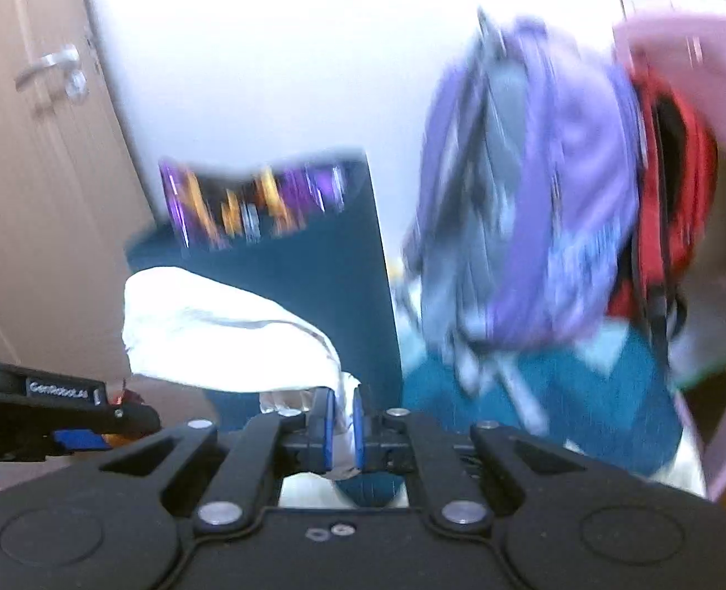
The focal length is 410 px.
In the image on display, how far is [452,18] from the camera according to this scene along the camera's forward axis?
1.833ft

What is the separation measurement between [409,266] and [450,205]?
0.197 m

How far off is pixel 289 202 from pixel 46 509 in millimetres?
422

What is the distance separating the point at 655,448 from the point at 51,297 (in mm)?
1171

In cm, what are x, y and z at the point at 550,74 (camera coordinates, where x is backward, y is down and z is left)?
(-33.2, -21.4, -18.5)

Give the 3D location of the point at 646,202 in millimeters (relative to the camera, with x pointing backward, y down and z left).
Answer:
(-421, -115, -358)

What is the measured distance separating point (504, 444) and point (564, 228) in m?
0.387

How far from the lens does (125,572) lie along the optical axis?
37 mm

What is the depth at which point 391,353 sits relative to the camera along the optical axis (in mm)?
411

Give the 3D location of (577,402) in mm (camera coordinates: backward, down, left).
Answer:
(-422, 124, -249)

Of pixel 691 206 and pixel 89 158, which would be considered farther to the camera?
pixel 89 158

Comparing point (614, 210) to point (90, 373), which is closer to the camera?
point (614, 210)

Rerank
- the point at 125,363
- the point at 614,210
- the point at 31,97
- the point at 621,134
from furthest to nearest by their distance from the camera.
the point at 125,363 > the point at 31,97 > the point at 614,210 > the point at 621,134

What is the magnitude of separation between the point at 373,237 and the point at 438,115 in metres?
0.300

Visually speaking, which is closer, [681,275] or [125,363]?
[681,275]

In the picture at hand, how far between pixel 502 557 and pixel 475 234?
1.548ft

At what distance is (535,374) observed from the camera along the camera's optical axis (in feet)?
1.559

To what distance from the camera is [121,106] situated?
0.695 meters

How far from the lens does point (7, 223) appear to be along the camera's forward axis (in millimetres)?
687

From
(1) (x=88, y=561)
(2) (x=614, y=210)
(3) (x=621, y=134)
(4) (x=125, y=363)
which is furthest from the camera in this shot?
(4) (x=125, y=363)

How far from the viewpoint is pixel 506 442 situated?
83 millimetres

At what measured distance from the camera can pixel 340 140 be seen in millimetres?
708

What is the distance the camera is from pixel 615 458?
34.5 centimetres
